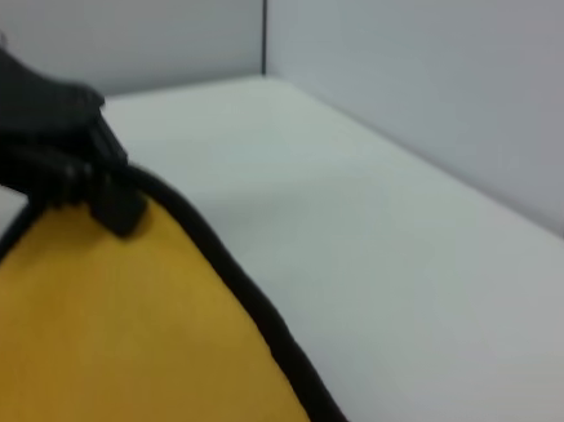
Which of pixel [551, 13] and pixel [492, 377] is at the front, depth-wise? pixel [492, 377]
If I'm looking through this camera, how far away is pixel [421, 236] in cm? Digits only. 63.5
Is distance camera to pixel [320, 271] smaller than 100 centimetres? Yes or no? Yes.
